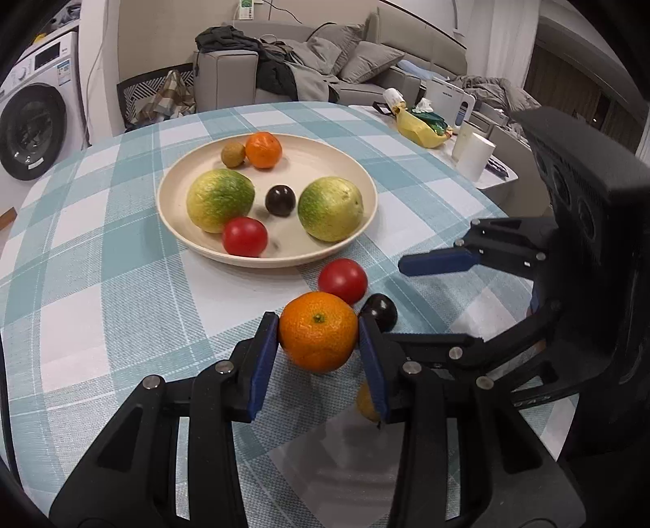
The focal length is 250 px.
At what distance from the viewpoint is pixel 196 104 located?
1223mm

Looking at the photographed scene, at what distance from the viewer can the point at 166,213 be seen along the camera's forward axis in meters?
0.170

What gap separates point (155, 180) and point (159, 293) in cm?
15.6

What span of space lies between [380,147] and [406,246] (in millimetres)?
224

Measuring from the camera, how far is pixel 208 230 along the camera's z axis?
0.554ft

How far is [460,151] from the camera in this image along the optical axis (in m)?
0.610

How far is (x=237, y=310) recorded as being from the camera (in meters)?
0.152

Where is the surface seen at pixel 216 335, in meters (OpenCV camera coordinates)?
(-0.062, 0.049, 0.138)

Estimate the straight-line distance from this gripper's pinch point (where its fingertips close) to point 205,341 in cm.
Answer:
7.0

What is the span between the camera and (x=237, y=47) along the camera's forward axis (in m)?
0.762

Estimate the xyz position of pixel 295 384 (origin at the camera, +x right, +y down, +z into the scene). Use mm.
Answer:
(-13, 73, 127)

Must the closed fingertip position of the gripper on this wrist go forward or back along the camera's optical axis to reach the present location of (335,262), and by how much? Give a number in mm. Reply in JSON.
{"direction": "forward", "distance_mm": 27}

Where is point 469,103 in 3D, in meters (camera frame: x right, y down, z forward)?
(0.587, -0.586, 0.708)

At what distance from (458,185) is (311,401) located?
0.363 m

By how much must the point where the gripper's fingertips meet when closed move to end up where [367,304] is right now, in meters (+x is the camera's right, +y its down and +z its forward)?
(0.031, -0.004, 0.018)

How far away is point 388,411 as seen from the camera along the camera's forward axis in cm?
6.6

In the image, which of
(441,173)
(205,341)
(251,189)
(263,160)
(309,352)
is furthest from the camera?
(441,173)

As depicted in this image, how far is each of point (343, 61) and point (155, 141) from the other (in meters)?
1.431

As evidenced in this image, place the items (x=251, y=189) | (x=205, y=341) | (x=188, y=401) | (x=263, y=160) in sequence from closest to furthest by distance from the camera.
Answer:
(x=188, y=401) → (x=205, y=341) → (x=251, y=189) → (x=263, y=160)

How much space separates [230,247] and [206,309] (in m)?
0.044

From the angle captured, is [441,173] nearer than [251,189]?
No

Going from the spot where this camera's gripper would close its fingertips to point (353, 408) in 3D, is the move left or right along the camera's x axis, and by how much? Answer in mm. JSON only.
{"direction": "right", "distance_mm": 20}

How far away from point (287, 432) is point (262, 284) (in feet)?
0.323

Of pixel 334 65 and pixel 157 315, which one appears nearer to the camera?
pixel 157 315

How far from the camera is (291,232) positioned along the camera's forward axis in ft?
0.657

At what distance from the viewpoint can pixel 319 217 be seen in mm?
168

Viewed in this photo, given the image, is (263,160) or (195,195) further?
(263,160)
